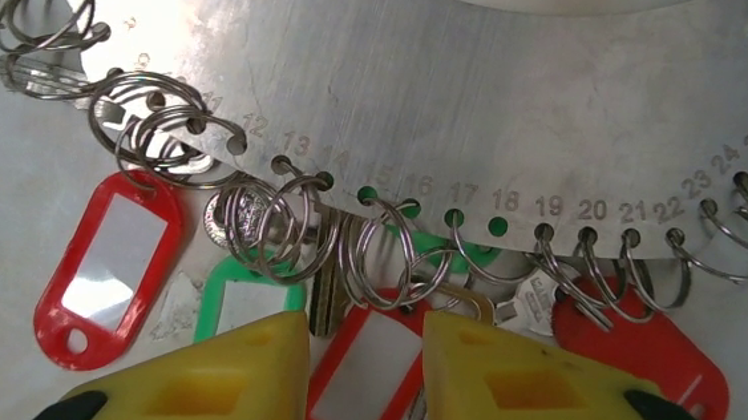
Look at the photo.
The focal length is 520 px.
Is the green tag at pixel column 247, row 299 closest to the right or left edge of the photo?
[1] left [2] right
[1]
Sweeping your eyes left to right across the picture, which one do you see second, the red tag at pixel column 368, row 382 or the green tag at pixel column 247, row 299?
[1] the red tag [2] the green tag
[1]
